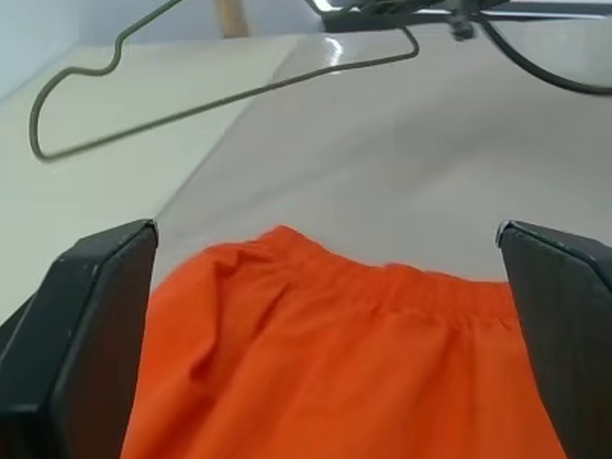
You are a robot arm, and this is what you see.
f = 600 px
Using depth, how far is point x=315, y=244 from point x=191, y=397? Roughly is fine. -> 15 cm
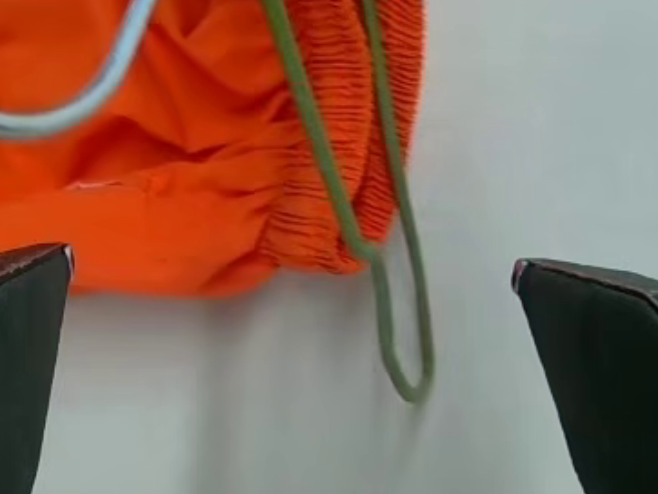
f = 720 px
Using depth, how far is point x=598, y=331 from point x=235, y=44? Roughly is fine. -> 13 cm
